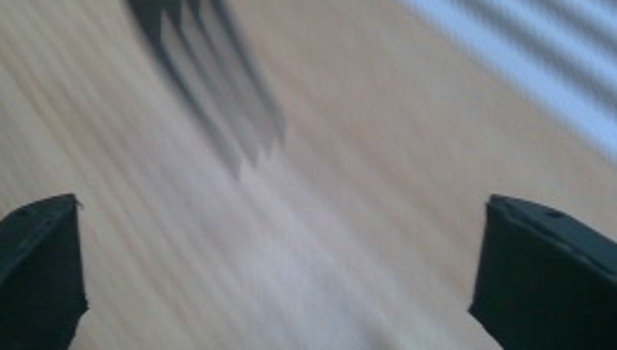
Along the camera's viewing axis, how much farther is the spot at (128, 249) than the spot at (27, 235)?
The spot at (128, 249) is 2.8 in farther back.

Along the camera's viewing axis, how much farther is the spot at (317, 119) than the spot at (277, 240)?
The spot at (317, 119) is 1.0 in farther back.

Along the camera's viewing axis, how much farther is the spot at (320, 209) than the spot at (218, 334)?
The spot at (320, 209) is 0.9 in farther back.

